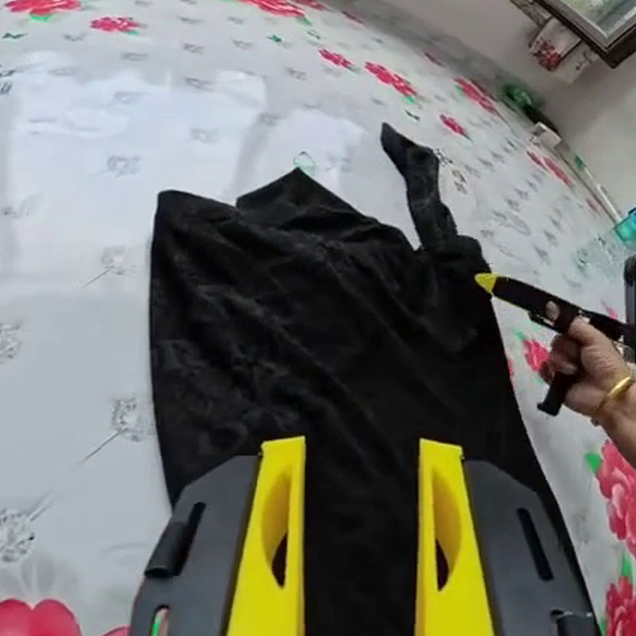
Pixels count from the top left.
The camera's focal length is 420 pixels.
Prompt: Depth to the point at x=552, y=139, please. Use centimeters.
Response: 139.6 centimeters.

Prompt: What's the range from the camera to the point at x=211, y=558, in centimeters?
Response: 7.4 centimeters.

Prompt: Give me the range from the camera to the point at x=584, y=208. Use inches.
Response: 47.1 inches.

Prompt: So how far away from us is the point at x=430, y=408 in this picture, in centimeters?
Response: 38.5 centimeters.

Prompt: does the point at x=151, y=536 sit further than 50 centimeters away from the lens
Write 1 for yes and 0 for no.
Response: 0

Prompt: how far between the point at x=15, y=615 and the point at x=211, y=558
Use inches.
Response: 8.2 inches.

